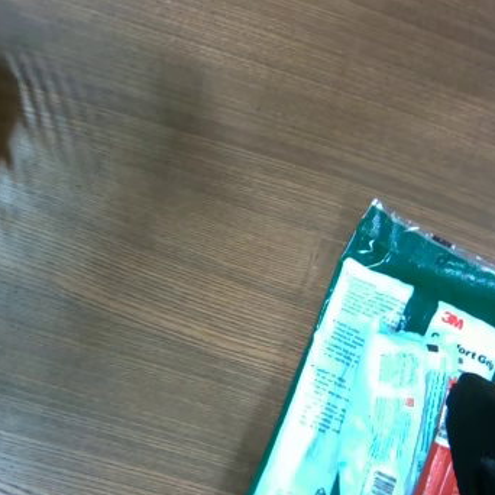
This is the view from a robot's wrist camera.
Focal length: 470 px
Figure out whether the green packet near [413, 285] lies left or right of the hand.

I'm going with right.

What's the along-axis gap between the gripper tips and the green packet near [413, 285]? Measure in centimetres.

About 20.6 centimeters along the axis.

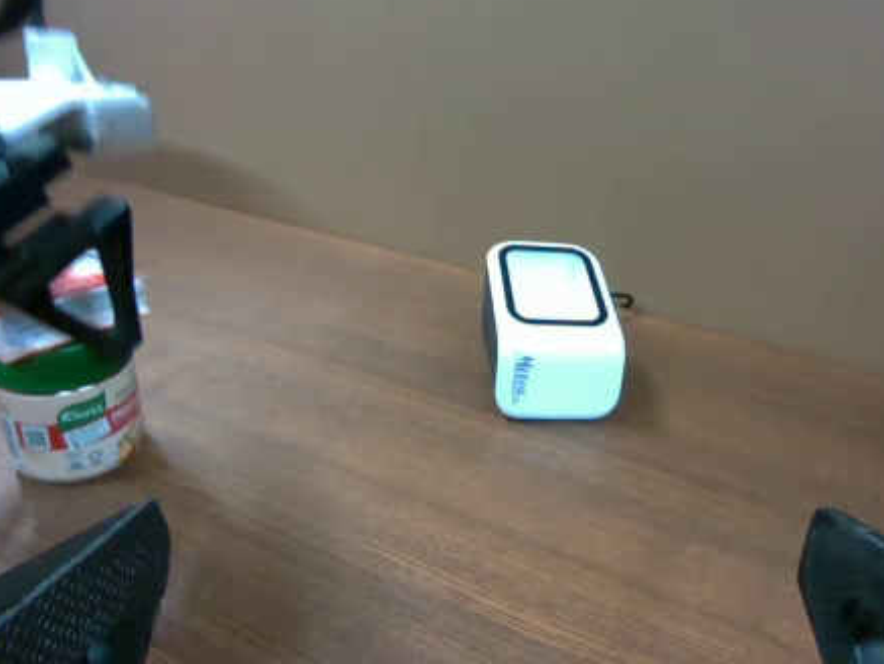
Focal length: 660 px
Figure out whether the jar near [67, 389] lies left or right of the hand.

I'm going with left.

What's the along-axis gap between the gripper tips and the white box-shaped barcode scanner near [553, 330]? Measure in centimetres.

About 32.6 centimeters along the axis.

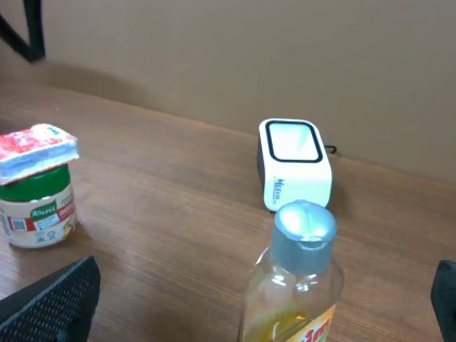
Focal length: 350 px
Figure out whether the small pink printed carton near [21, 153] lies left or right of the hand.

I'm going with left.

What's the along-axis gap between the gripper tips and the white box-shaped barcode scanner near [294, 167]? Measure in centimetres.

About 32.4 centimeters along the axis.

